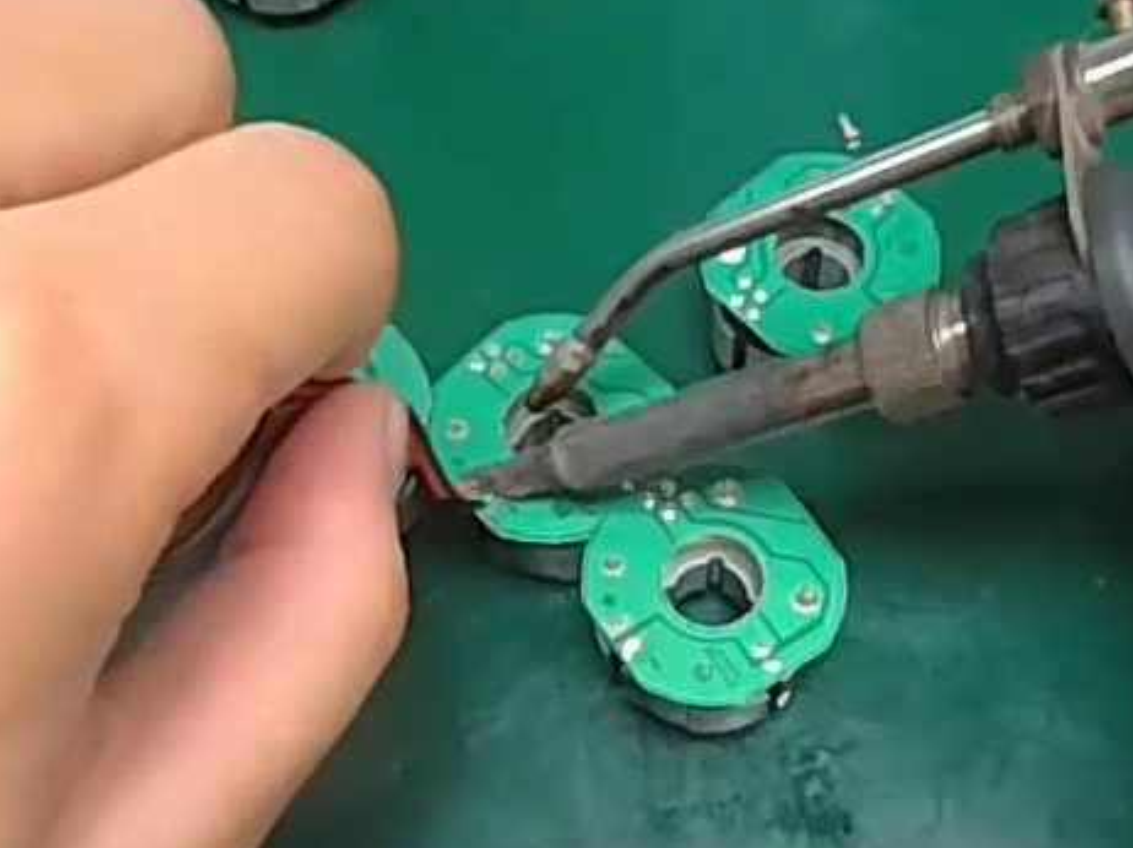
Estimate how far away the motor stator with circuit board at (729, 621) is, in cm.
18.9
